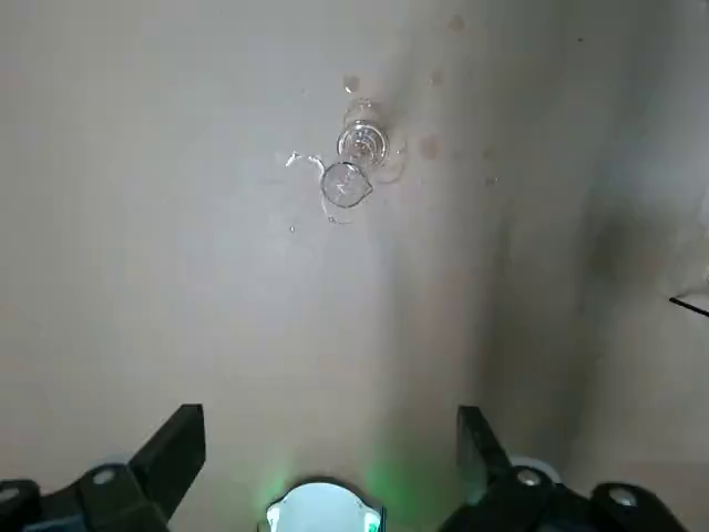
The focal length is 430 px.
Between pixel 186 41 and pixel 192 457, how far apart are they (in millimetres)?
477

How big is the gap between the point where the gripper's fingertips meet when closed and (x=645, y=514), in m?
0.097

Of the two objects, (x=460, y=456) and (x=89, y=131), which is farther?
(x=89, y=131)

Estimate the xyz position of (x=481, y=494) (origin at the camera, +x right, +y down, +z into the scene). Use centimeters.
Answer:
(3.1, 5.6, 10.8)

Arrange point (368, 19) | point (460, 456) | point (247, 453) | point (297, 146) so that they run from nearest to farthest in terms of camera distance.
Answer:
1. point (460, 456)
2. point (368, 19)
3. point (297, 146)
4. point (247, 453)

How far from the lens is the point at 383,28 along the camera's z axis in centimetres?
45.3

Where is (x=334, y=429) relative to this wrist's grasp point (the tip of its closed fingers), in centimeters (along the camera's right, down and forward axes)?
(-2.6, 19.0, 50.1)

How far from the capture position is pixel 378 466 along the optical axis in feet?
2.229

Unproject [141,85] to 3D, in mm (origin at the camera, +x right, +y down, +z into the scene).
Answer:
(-247, -214, 489)

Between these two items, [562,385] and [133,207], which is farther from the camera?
[562,385]

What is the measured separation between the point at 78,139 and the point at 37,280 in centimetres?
21.7

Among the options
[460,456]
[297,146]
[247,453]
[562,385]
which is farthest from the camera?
[247,453]

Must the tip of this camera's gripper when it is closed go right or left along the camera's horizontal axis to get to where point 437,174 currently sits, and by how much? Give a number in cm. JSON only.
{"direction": "right", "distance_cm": 10.3}

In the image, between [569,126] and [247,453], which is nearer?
[569,126]

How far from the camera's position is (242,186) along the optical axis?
526 millimetres

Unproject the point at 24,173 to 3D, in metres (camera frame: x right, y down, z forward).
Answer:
(-0.417, -0.124, 0.535)

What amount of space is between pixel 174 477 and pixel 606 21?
545 millimetres

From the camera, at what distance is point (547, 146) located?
19.21 inches

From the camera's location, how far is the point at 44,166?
0.531 m

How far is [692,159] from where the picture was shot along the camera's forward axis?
0.483 metres

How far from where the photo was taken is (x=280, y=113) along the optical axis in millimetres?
492

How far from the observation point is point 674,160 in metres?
0.485

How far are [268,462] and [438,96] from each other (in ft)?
1.949

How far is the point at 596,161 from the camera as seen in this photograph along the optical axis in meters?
0.491

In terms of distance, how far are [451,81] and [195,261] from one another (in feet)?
1.260

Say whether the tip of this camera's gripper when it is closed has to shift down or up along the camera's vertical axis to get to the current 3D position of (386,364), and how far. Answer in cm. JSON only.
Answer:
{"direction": "down", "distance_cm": 7.9}

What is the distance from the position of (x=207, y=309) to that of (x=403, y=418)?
32.6 centimetres
